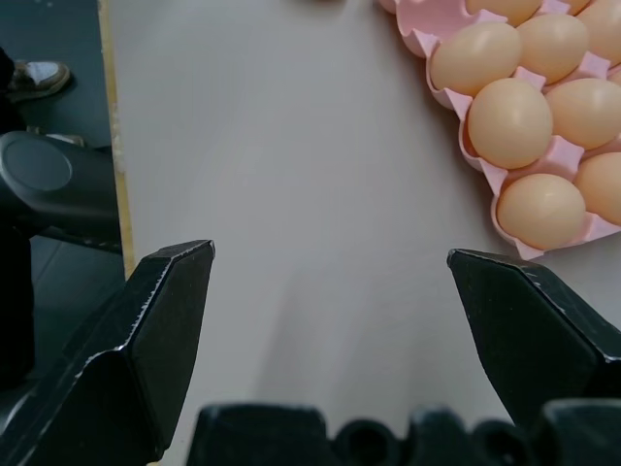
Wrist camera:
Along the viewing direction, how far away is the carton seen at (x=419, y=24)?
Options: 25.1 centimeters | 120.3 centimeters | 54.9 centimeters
25.1 centimeters
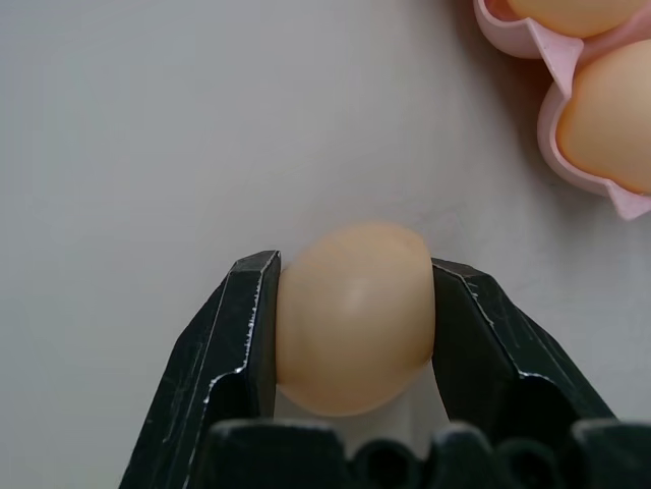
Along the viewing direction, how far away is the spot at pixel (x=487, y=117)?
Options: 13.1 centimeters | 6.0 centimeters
13.1 centimeters
